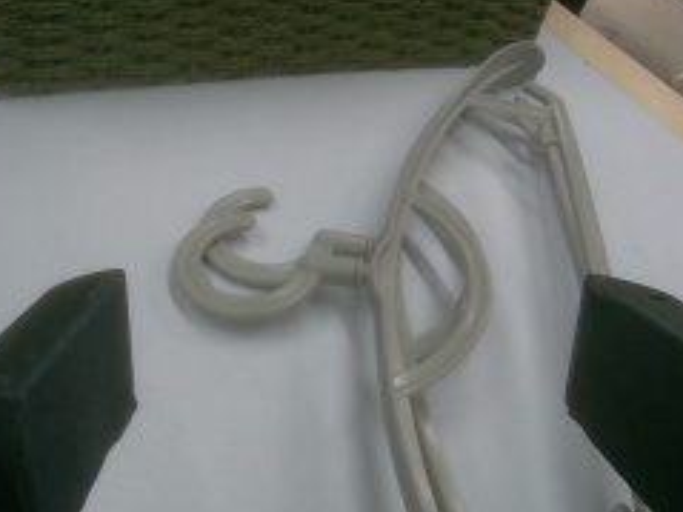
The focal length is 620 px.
In the actual world, the point at <112, 12> is how far from the point at <678, 419>?

about 330 mm

In the actual world, the point at <538, 138> is how far from the point at <618, 433>?

about 318 mm

In the actual world, the point at <198, 439> is how far from the point at <261, 198>?

about 131 mm

How much larger is the depth of the point at <112, 12> than that of the point at <198, 439>?

about 106 mm

Distance from camera: which is greater, the point at <212, 115> or the point at <678, 419>?

the point at <212, 115>

I want to know how far the point at <538, 138> is from the camera.

about 386 mm

Give the depth of the point at <261, 198> relative to the camera.

about 309 mm

In this image, is the point at <618, 433> over 200 mm away from the camera? Answer yes or no.

no

